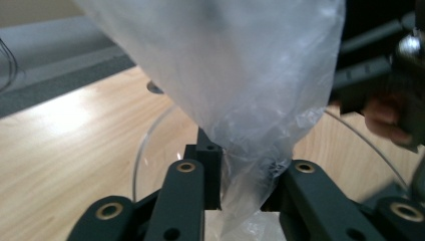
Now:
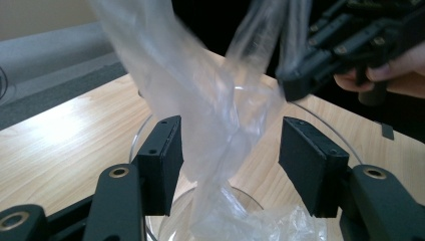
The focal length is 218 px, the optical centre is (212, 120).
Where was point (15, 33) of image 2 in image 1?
[27, 19]
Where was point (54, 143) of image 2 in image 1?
[56, 135]
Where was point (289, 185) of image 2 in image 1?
hidden
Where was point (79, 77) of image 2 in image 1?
[88, 67]
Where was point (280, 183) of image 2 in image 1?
hidden
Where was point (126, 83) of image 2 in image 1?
[135, 76]
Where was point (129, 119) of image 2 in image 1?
[136, 115]
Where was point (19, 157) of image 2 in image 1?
[19, 148]
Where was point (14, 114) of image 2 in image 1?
[22, 100]
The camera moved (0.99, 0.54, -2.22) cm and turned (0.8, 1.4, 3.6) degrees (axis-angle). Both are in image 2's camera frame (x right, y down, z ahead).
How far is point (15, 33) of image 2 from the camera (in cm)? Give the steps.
In image 1: (27, 19)
Lens distortion: small
Corrected for the turn = (27, 19) rotated by (-0.8, -1.4, -3.6) degrees = (13, 33)
Parallax in x = 13 - 15 = -2 px, too small to triangulate
Estimated depth: about 121.7 cm
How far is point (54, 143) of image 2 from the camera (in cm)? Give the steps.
In image 1: (56, 135)
Lens distortion: small
Corrected for the turn = (56, 135) rotated by (-0.8, -1.4, -3.6) degrees = (49, 148)
Parallax in x = 49 - 54 = -5 px, too small to triangulate
Estimated depth: about 32.5 cm
